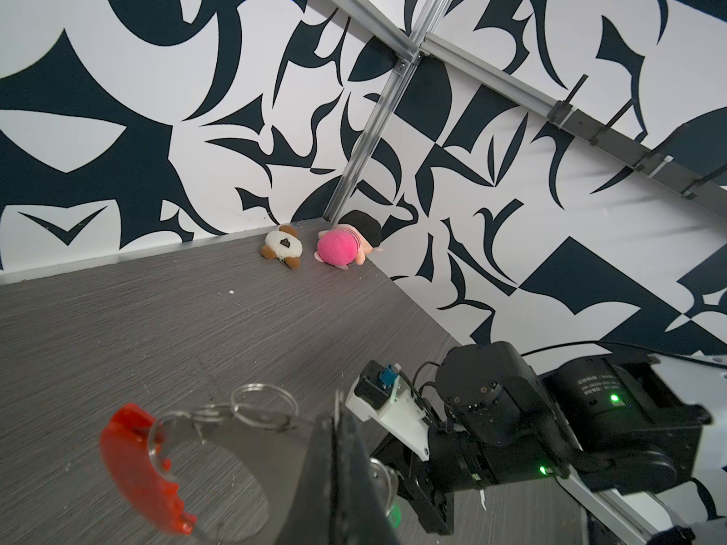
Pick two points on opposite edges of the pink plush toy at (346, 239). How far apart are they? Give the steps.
True size: about 10.0 cm
Edges: (336, 225), (362, 263)
Size in the image = sqrt((362 - 336)^2 + (263 - 225)^2) = 46 px
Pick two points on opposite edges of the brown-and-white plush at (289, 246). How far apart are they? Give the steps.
True size: about 7.6 cm
Edges: (266, 236), (302, 252)
Size in the image = sqrt((302 - 266)^2 + (252 - 236)^2) = 39 px
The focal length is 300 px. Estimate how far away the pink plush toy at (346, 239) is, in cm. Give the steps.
Distance from the camera = focal length * true size / size in the image = 300 * 10.0 / 46 = 65.2 cm
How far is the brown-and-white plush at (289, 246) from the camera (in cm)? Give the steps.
Distance from the camera = focal length * true size / size in the image = 300 * 7.6 / 39 = 58.5 cm
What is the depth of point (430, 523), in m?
0.283
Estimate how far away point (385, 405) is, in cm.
29.7
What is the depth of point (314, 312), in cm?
54.5
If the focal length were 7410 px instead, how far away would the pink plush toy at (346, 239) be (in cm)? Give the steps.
Distance from the camera = focal length * true size / size in the image = 7410 * 10.0 / 46 = 1610.9 cm
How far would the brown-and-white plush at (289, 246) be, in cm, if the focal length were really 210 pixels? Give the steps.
Distance from the camera = focal length * true size / size in the image = 210 * 7.6 / 39 = 40.9 cm
